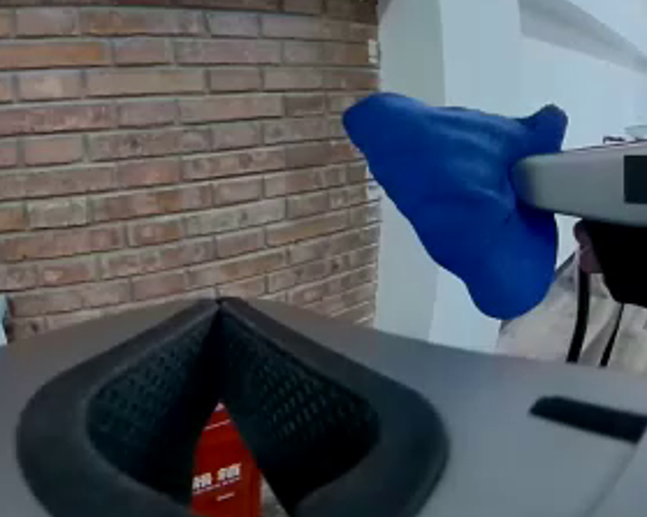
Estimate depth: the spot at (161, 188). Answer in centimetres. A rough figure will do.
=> The spot at (161, 188) sits about 62 centimetres away.
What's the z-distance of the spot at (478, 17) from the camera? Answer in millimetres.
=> The spot at (478, 17) sits about 755 millimetres away.
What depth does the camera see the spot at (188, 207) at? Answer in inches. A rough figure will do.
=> Looks like 27 inches.
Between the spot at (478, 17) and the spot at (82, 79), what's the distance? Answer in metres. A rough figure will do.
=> approx 0.94 metres
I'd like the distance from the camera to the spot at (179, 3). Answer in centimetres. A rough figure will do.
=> Maybe 50 centimetres.
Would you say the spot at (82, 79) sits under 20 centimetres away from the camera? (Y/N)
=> N
